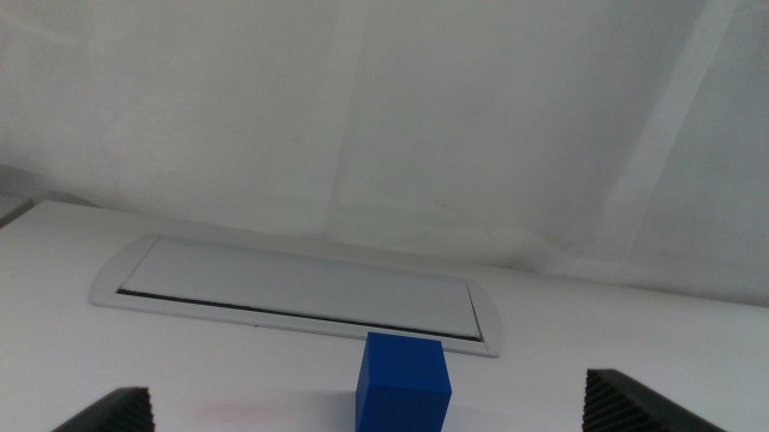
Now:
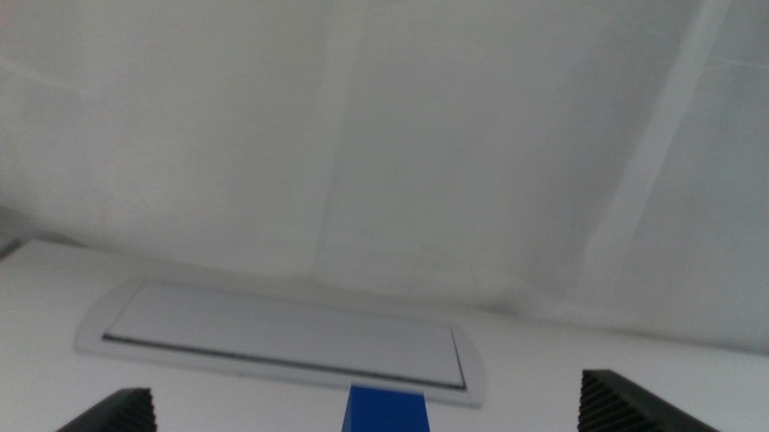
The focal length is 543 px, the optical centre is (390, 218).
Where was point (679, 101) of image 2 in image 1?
[703, 45]
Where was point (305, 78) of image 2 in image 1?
[314, 27]
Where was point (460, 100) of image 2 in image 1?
[475, 47]
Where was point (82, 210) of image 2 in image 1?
[93, 169]
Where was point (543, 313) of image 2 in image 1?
[560, 269]
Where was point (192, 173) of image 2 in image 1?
[202, 129]
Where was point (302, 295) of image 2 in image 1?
[315, 252]
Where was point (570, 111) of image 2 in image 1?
[588, 57]
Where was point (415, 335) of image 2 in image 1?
[430, 290]
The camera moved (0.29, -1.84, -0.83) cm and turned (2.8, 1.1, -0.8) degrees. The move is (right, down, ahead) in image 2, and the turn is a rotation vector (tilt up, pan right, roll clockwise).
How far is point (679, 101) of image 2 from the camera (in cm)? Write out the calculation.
Same point in image 1: (703, 45)
Lens distortion: small
With the camera's turn undone = (703, 45) rotated by (-2.8, -1.1, 0.8) degrees = (687, 80)
Disparity in y = 80 - 101 = -21 px
Pixels from centre = 80 - 218 = -138 px
Depth = (focal length × move down - pixels from centre × move ahead) / disparity = (543 × (-1.84) - (-138) × (-0.83)) / (-21) = (-999.12 - 114.54) / (-21) = -1113.66 / (-21) = 53.0 cm
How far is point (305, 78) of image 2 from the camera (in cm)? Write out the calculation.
Same point in image 1: (314, 27)
Lens distortion: small
With the camera's turn undone = (314, 27) rotated by (-2.8, -1.1, 0.8) degrees = (307, 55)
Disparity in y = 55 - 78 = -23 px
Pixels from centre = 55 - 218 = -163 px
Depth = (focal length × move down - pixels from centre × move ahead) / disparity = (543 × (-1.84) - (-163) × (-0.83)) / (-23) = (-999.12 - 135.29) / (-23) = -1134.41 / (-23) = 49.3 cm
